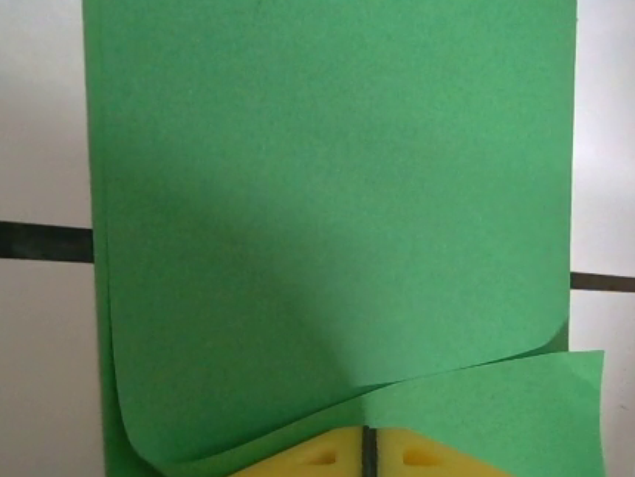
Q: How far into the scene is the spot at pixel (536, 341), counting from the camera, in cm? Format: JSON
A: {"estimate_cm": 12.2}
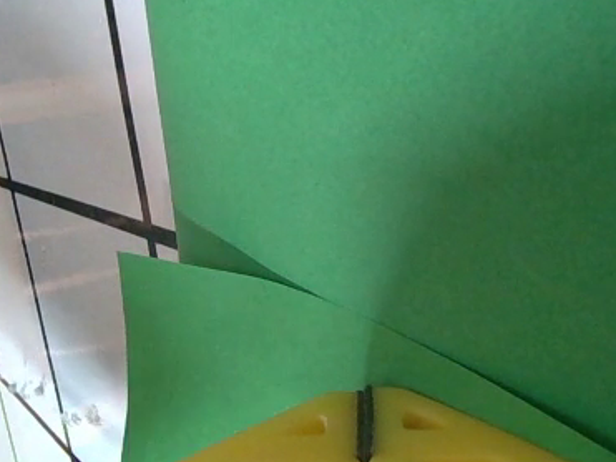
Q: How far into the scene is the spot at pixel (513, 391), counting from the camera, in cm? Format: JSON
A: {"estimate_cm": 7.5}
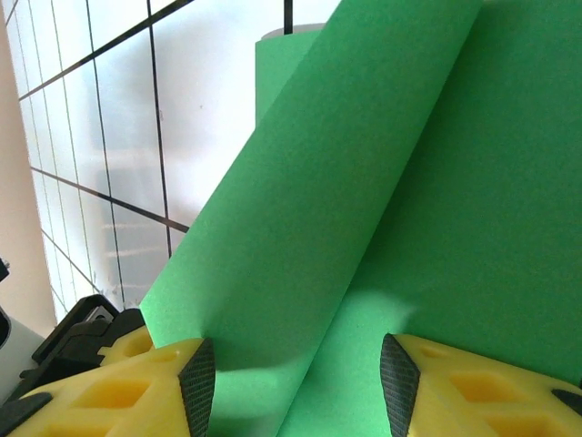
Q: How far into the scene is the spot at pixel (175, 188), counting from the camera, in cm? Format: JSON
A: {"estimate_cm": 18.2}
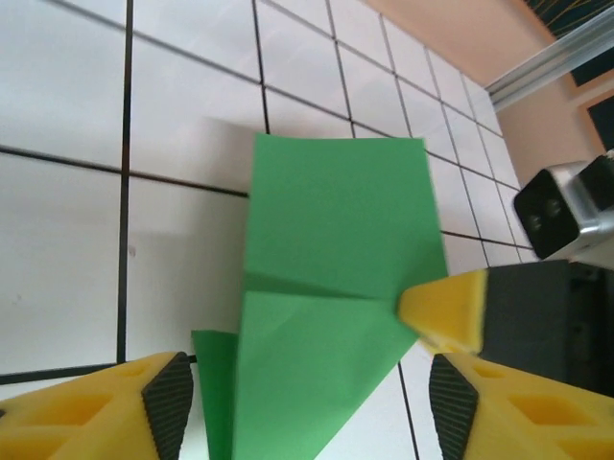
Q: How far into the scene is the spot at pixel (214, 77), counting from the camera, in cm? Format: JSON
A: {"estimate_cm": 27.0}
